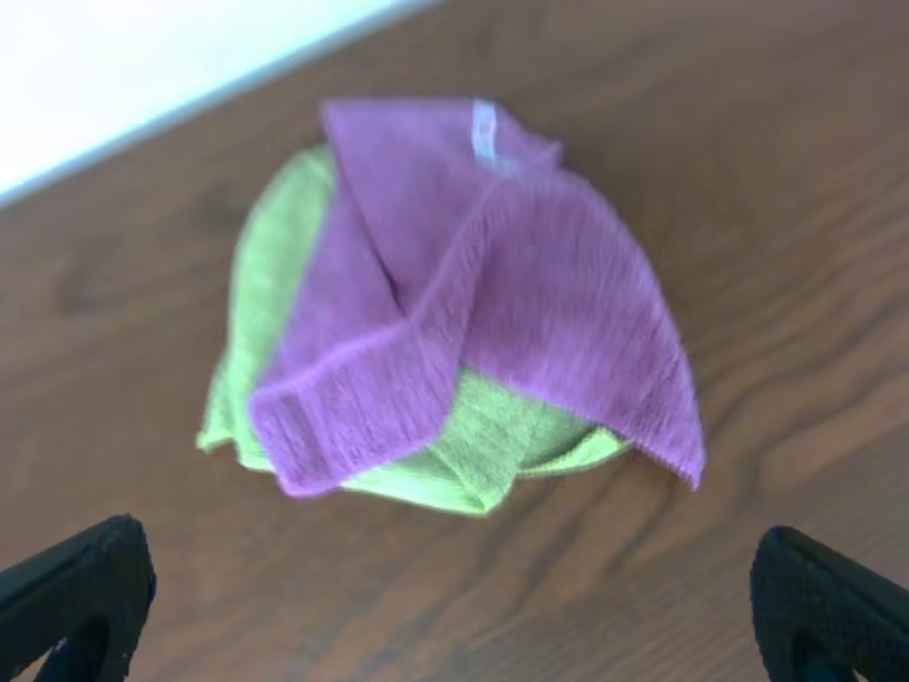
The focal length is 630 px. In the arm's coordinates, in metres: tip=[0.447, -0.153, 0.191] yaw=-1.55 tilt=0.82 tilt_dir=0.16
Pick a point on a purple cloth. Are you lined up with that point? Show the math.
Purple cloth: at (479, 271)
Where the gripper would land if lowered straight down: (511, 585)
Error right in the image: about -0.005 m
Error up in the image: about 0.124 m
Image right, in the arm's axes = (cos(yaw), sin(yaw)) = (cos(-1.55), sin(-1.55)) = (0.021, -1.000)
Image up, in the arm's axes = (-sin(yaw), cos(yaw)) = (1.000, 0.021)
Move = error right * image right + error up * image up = -0.005 * (0.021, -1.000) + 0.124 * (1.000, 0.021) = (0.124, 0.008) m
Target = tip + move = (0.447, -0.153) + (0.124, 0.008) = (0.571, -0.145) m
Distance to move = sqrt(0.124^2 + 0.008^2) = 0.124 m
Lined up (within 0.02 m)? 0.124 >= 0.02, so no
